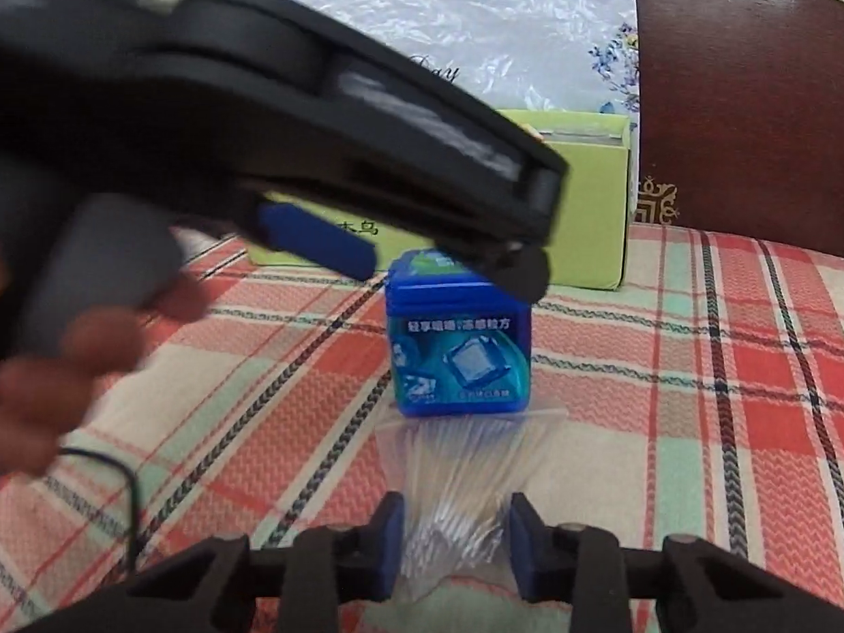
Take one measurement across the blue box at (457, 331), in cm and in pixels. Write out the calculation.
Physical size ≈ 5.4 cm
Opposite edges: (388, 334), (530, 328)
Apparent size = √((530 - 388)² + (334 - 328)²) = 142 px
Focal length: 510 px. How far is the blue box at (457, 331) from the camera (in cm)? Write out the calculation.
Distance from the camera = focal length · physical size / apparent size = 510 · 5.4 / 142 = 19.4 cm
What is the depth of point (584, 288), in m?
0.298
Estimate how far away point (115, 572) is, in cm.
14.5
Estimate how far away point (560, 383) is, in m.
0.227
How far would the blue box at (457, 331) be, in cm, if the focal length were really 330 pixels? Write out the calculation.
Distance from the camera = focal length · physical size / apparent size = 330 · 5.4 / 142 = 12.5 cm
